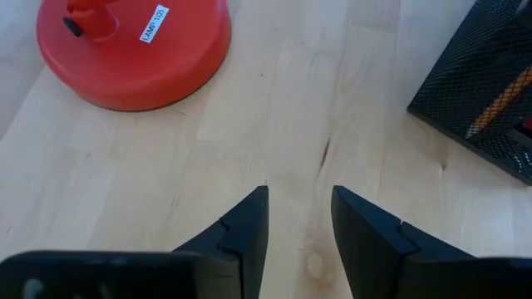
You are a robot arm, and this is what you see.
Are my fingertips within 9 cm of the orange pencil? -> no
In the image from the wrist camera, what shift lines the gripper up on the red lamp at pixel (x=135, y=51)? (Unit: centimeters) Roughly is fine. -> left 11 cm; up 6 cm
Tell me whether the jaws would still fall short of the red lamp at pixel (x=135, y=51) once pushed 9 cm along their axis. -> yes
